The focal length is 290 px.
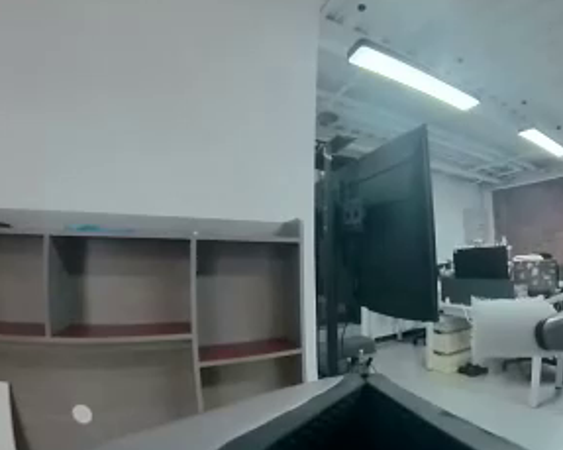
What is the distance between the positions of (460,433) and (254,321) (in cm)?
79.8

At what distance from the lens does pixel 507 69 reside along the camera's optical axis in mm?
1940

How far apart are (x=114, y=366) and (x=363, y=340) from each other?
3.46m

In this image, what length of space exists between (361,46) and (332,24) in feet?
1.77

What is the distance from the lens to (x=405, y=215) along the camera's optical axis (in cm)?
101.1

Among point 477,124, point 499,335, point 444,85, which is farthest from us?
point 477,124

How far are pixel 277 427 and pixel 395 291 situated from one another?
1098 mm

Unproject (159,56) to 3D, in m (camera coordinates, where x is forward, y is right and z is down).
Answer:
(0.807, -0.374, -0.484)

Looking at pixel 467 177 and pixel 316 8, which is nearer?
pixel 316 8

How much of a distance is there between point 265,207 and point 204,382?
1.675ft

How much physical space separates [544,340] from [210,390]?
0.81 metres

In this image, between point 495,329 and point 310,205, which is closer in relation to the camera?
point 495,329

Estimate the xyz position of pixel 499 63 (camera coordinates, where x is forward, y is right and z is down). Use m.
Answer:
(1.903, 1.802, -1.443)

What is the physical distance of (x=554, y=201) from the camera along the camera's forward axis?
132.27 inches

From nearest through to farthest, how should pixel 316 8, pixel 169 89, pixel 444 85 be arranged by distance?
pixel 169 89, pixel 316 8, pixel 444 85

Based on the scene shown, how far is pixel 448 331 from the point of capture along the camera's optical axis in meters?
2.52

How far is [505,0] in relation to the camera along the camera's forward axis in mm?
1299

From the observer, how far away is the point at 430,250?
35.69 inches

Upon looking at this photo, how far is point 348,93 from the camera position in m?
2.70

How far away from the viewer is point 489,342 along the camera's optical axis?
6.76 inches

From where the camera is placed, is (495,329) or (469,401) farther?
(469,401)

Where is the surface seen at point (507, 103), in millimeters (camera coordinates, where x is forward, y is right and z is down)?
(2426, 2351, -1360)

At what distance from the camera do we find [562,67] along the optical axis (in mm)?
1669
